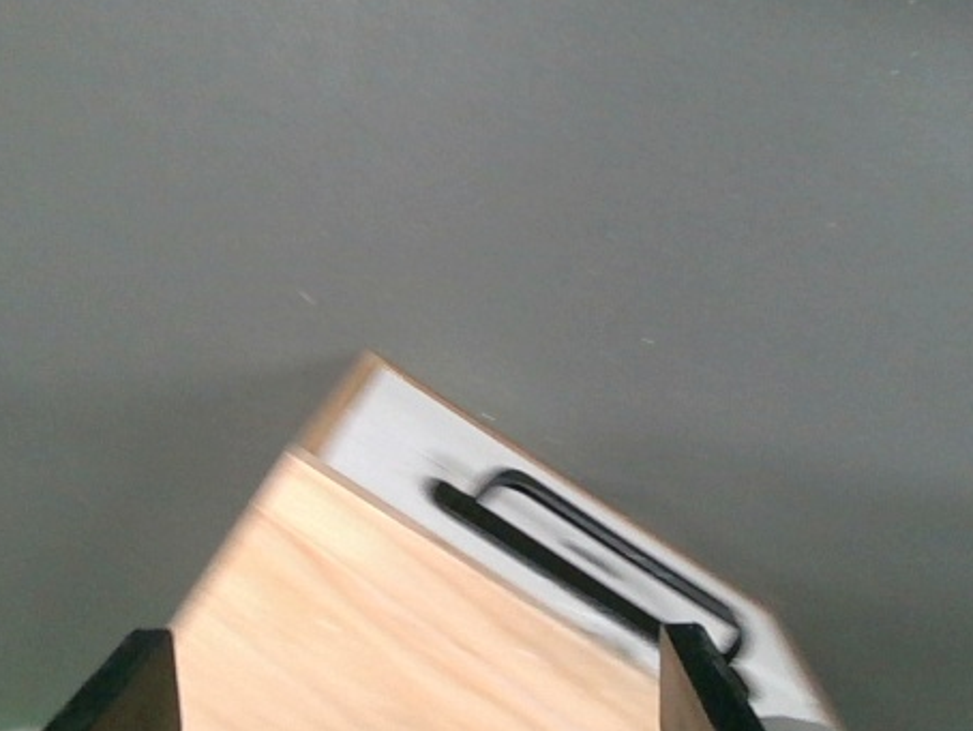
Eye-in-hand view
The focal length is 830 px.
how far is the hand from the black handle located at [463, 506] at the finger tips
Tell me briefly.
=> 0.25 m.
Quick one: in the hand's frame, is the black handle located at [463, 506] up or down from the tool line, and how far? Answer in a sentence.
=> It's 0.03 m down.
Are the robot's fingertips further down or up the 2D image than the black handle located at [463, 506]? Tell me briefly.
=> In the 2D image, the robot's fingertips appear further down.
